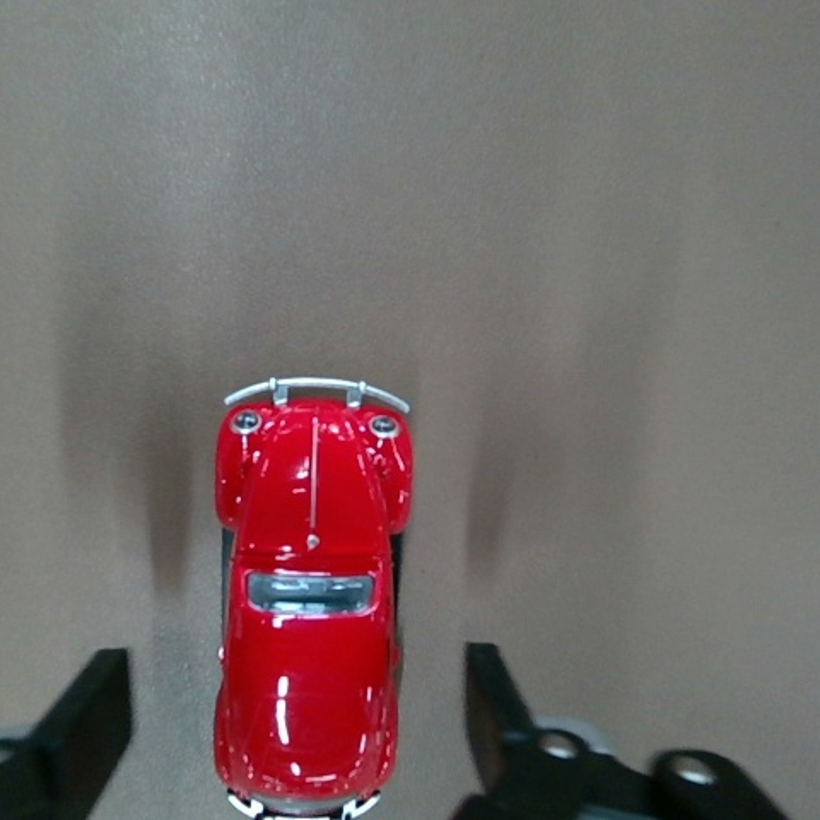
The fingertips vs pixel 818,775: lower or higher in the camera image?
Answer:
The fingertips are higher in the camera image.
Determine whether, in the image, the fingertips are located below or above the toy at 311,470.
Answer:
The fingertips appear below the toy at 311,470 in the image.
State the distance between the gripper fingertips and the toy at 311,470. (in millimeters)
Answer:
Looks like 56 mm.
